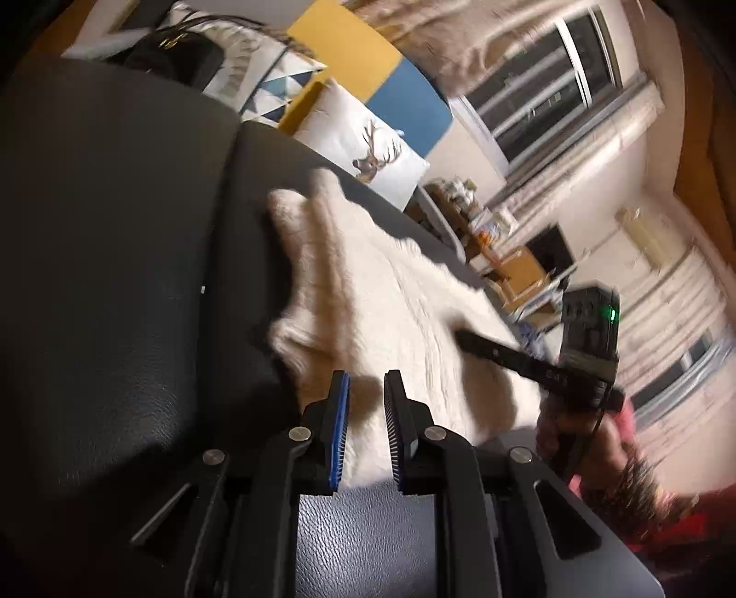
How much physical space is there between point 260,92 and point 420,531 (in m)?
0.858

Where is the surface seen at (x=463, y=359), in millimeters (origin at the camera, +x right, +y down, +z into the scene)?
(88, 44, 232)

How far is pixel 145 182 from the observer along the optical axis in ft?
0.387

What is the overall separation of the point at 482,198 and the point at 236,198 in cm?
178.2

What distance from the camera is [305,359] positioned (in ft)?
0.460

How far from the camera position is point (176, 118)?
0.531 ft

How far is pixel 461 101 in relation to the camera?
1.066 meters

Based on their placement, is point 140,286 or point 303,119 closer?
point 140,286

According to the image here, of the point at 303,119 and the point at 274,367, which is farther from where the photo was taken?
the point at 303,119

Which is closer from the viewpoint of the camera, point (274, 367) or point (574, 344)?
point (274, 367)

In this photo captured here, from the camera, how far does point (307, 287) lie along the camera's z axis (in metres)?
0.162

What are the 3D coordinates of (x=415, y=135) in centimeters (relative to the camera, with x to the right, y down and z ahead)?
(20.0, -65.9, 92.1)

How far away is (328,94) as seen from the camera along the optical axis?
0.664 metres

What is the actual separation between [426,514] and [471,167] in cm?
166.9

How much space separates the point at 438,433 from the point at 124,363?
0.115 metres

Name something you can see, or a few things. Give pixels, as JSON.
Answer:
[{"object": "dark leather-grained tabletop", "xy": [115, 257]}, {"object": "cream ribbed-knit garment", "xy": [395, 294]}]

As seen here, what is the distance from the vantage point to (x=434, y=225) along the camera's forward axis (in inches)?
39.89

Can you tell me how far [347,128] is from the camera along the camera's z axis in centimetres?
71.4
